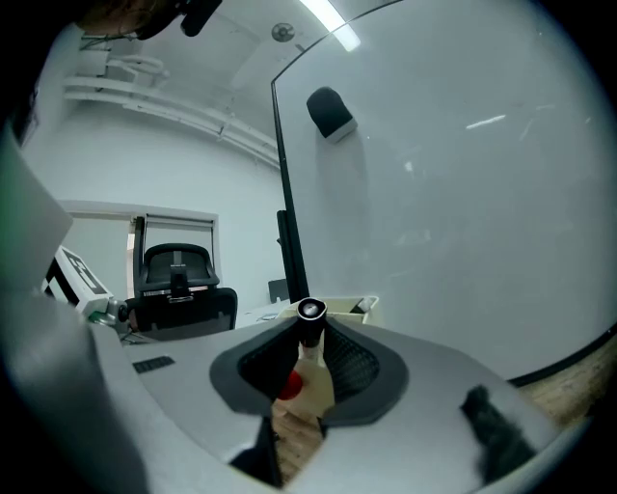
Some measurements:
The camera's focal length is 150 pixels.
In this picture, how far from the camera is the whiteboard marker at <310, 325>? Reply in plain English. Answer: It's 3.7 in away.
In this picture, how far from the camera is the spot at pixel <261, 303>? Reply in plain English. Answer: Looks like 65.2 in.
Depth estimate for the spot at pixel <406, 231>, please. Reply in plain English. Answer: Somewhere near 5.7 in.
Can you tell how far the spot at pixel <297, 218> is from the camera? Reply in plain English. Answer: Roughly 10.1 in.
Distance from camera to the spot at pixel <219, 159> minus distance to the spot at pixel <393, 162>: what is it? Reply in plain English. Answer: Approximately 56.3 in.
